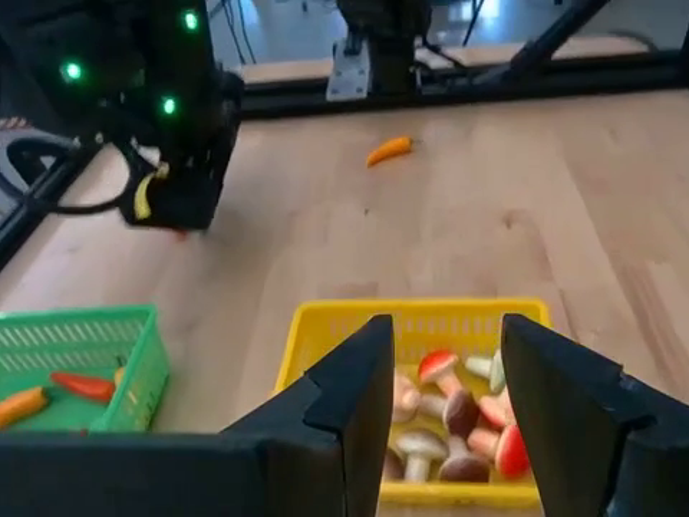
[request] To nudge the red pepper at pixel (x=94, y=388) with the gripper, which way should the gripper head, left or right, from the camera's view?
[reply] left
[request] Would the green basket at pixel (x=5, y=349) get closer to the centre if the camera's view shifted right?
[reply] no
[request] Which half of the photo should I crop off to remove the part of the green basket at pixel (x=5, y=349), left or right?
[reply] left
